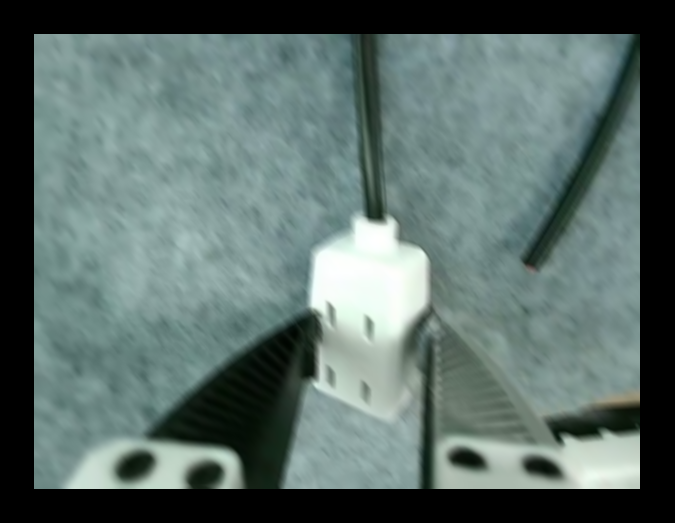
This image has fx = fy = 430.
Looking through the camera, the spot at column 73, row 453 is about 0.131 metres away.
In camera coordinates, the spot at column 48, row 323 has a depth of 0.105 metres.
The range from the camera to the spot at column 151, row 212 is 0.094 metres.
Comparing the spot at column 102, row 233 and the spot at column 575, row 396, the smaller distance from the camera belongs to the spot at column 102, row 233.
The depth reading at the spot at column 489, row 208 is 0.101 metres.
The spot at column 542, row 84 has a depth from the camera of 0.086 metres.
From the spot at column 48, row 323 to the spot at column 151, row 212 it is 0.041 metres.
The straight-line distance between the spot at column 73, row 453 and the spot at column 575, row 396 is 0.159 metres.
